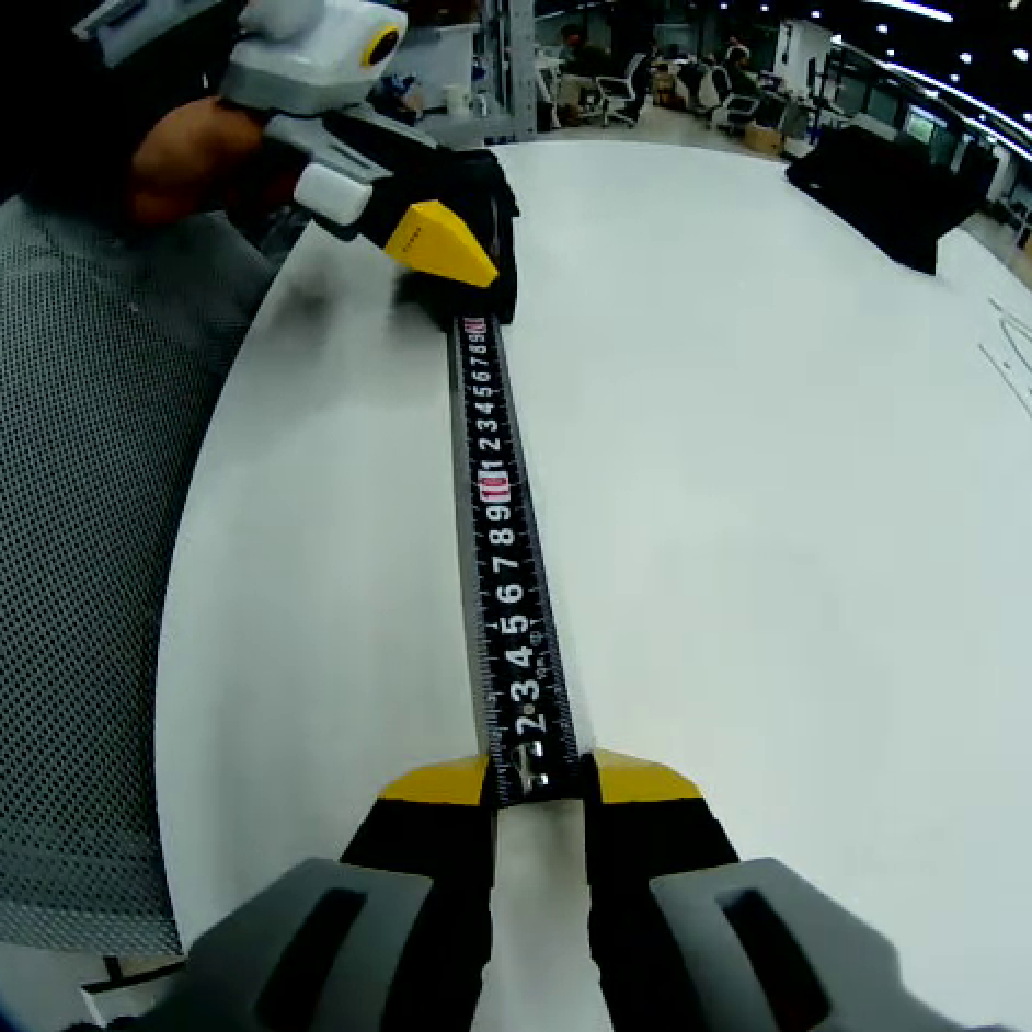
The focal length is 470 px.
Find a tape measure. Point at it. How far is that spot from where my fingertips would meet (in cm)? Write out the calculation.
Where the fingertips would meet: at (540, 752), depth ≈ 12.5 cm
Tape measure: at (516, 658), depth ≈ 12.9 cm
Ahead = object depth - fingertip depth = 12.9 - 12.5 = 0.4 cm
Right of the fingertips ≈ -0.7 cm
Down from the fingertips ≈ -2.8 cm
Distance = sqrt(ahead^2 + right^2 + down^2) = sqrt(0.4^2 + (-0.7)^2 + (-2.8)^2) = 2.9 cm
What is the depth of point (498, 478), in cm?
16.0
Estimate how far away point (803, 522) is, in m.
0.160
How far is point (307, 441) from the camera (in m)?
0.189
